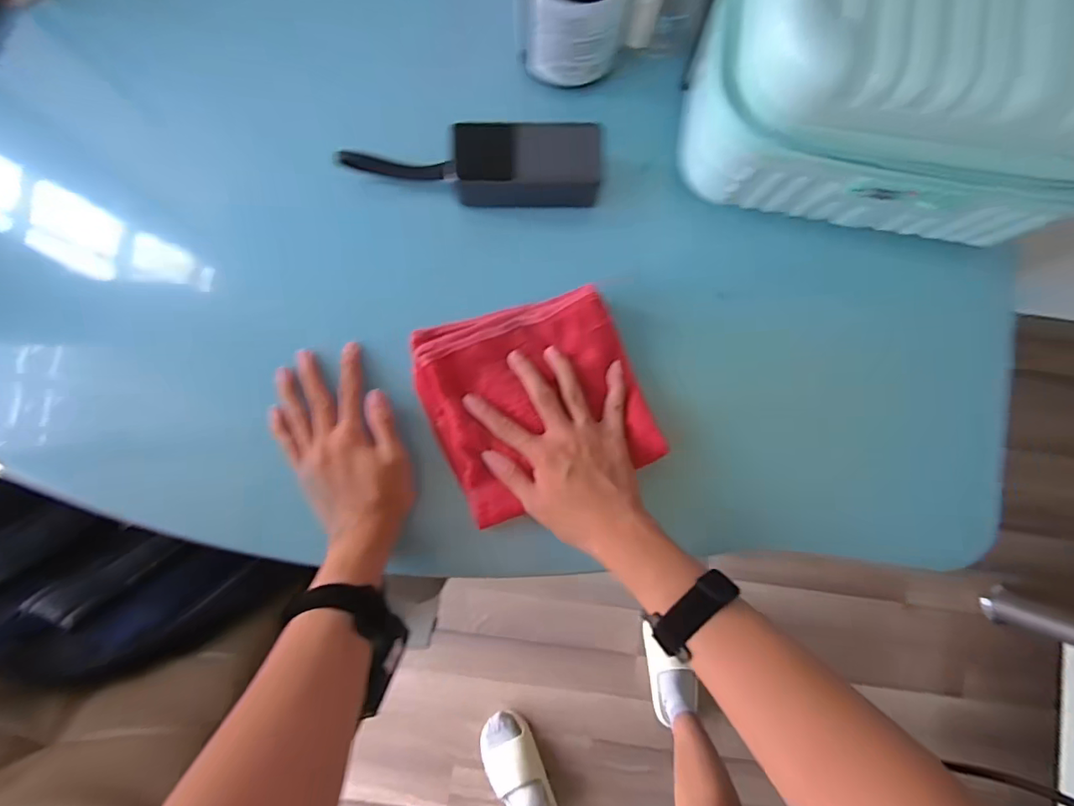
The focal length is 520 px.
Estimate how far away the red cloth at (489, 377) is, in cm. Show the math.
Opposite edges: (434, 435), (628, 357)
Real span ≈ 17.8 cm
Apparent span = √((628 - 434)² + (435 - 357)²) = 209 px
Distance = focal length · real span / apparent span = 520 · 17.8 / 209 = 44.3 cm
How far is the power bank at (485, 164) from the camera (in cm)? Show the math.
Opposite edges: (336, 161), (602, 161)
Real span ≈ 23.1 cm
Apparent span = 602 - 336 = 266 px
Distance = focal length · real span / apparent span = 520 · 23.1 / 266 = 45.2 cm
